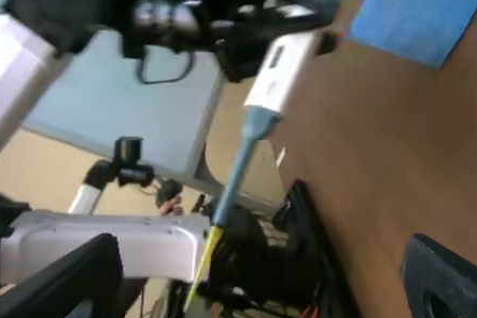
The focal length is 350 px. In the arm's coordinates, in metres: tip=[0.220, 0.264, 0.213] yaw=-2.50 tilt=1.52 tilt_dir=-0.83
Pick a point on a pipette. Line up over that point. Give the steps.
Pipette: pixel (268, 84)
Spot straight below the gripper: right of the image
Gap right in the image ≈ -0.029 m
Gap up in the image ≈ 0.158 m
Image right, in the arm's axes = (cos(yaw), sin(yaw)) = (cos(-2.50), sin(-2.50)) = (-0.801, -0.598)
Image up, in the arm's axes = (-sin(yaw), cos(yaw)) = (0.598, -0.801)
Move = gap right × image right + gap up × image up = -0.029 × (-0.801, -0.598) + 0.158 × (0.598, -0.801) = (0.118, -0.109) m
Goal = tip + move = (0.220, 0.264) + (0.118, -0.109) = (0.338, 0.155) m
Length of the move = √(0.118² + (-0.109)²) = 0.161 m
Lined up before moving (within 0.02 m)? 0.161 ≥ 0.02, so no
